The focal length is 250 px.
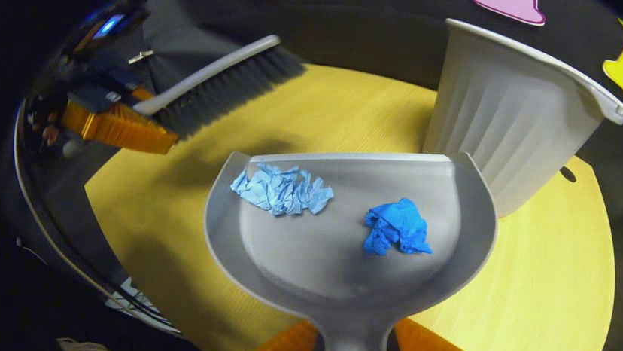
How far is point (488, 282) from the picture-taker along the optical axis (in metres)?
0.212

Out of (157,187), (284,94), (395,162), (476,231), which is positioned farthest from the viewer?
(284,94)

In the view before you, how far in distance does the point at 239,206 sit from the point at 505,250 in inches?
13.07

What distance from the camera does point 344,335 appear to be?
0.097m

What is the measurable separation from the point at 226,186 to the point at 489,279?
0.322 meters

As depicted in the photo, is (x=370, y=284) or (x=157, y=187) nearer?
(x=370, y=284)

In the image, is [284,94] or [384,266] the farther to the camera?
[284,94]

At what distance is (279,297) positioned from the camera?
13.5 cm

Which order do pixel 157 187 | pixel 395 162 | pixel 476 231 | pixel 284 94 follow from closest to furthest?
1. pixel 476 231
2. pixel 395 162
3. pixel 157 187
4. pixel 284 94

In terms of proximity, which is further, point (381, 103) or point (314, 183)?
point (381, 103)

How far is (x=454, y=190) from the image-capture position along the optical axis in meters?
0.177

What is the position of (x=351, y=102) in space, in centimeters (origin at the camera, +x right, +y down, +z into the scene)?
(8.1, -18.0, 49.7)

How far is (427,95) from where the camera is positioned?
0.489m

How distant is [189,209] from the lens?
14.42 inches

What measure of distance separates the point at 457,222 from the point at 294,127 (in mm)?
368

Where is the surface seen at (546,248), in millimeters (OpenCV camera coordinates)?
(343, 108, 212)

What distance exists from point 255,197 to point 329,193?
63mm

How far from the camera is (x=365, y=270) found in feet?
0.516

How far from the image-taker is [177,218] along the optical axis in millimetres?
360

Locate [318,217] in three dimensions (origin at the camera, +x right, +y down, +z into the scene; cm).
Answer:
(0.5, 3.8, 19.1)

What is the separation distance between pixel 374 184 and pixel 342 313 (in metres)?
0.118

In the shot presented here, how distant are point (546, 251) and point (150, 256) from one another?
2.062 ft

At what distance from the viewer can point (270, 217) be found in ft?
0.645
